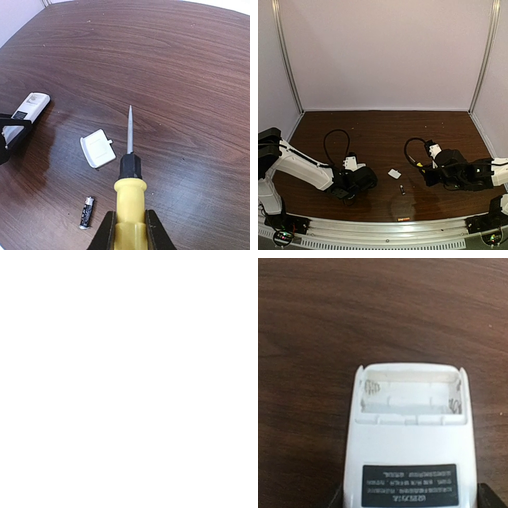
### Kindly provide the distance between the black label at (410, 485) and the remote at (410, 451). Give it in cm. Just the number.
1.4

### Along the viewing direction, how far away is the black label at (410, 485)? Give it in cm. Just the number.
8.5

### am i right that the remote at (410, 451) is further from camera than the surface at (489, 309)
no

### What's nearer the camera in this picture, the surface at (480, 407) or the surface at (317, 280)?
surface at (480, 407)

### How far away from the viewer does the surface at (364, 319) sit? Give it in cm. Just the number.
14.1

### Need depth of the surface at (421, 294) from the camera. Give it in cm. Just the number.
15.1

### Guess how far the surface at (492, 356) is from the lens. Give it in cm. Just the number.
13.6

